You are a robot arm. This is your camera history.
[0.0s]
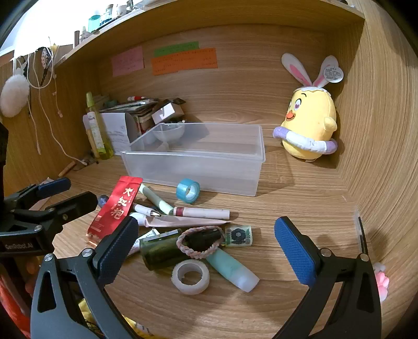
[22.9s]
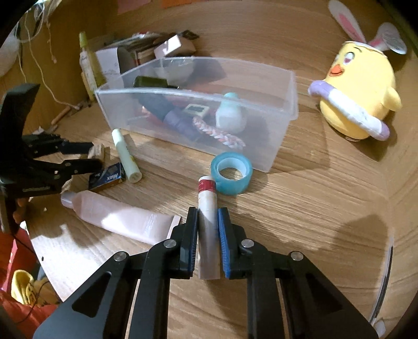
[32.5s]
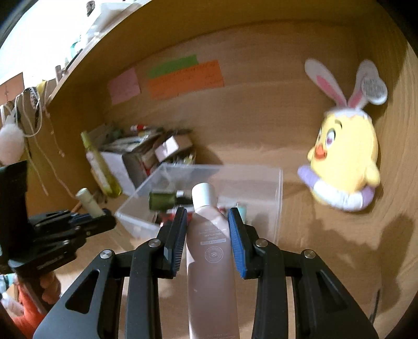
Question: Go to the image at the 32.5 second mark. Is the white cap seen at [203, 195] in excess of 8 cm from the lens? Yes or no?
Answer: Yes

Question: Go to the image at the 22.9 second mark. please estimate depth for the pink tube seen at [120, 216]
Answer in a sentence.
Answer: In camera coordinates, the pink tube seen at [120, 216] has a depth of 12.7 cm.

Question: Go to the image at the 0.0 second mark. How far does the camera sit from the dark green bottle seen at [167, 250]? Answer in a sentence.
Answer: The dark green bottle seen at [167, 250] is at a depth of 15.6 cm.

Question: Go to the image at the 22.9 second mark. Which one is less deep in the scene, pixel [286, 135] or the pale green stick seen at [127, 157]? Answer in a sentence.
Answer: Depth-wise, of pixel [286, 135] and the pale green stick seen at [127, 157], the nearer is the pale green stick seen at [127, 157].

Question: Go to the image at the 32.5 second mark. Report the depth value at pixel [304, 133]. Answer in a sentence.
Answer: Seen from the camera, pixel [304, 133] lies at a depth of 30.8 cm.

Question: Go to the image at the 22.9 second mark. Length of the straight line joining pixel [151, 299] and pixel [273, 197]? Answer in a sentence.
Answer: The real-world distance between pixel [151, 299] and pixel [273, 197] is approximately 13.2 cm.

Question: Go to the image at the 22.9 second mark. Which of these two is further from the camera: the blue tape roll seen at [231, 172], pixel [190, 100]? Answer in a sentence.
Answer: Of the pair the blue tape roll seen at [231, 172] and pixel [190, 100], the one farther out is the blue tape roll seen at [231, 172].

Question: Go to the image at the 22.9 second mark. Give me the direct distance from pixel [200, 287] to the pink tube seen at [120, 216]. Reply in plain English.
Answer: Straight-line distance, pixel [200, 287] to the pink tube seen at [120, 216]: 9.1 cm.

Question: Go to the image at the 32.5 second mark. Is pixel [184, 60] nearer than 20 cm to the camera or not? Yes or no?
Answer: No

